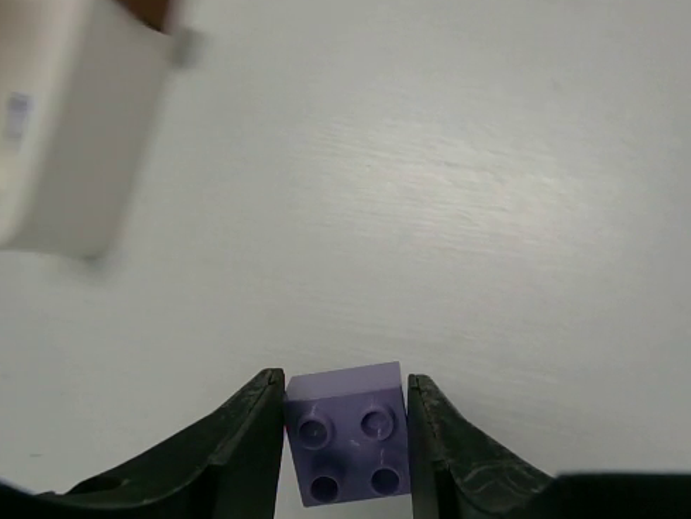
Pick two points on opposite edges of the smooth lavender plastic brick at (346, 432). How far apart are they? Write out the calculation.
Physical span ≈ 3.4 cm
Opposite edges: (339, 370), (355, 499)
Span in pixels = sqrt((355 - 339)^2 + (499 - 370)^2) = 130 px
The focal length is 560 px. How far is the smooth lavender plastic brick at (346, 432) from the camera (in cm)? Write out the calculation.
Depth = focal length * physical span / span in pixels = 560 * 3.4 / 130 = 14.6 cm
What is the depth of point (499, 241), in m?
0.280
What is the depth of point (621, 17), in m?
0.265
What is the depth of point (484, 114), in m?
0.277
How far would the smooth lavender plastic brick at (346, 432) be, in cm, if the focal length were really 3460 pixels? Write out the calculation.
Depth = focal length * physical span / span in pixels = 3460 * 3.4 / 130 = 90.5 cm
